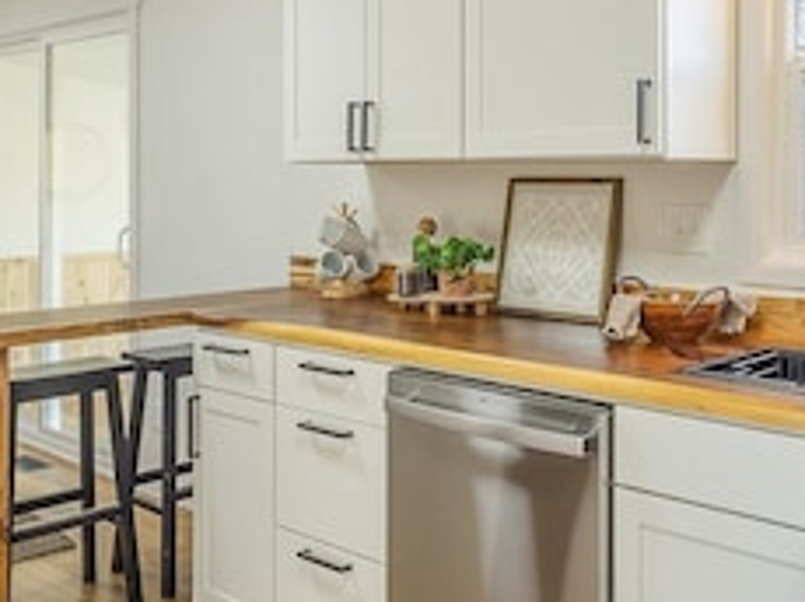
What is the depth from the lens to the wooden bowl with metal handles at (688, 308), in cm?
254.5
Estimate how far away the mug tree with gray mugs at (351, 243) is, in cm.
343.0
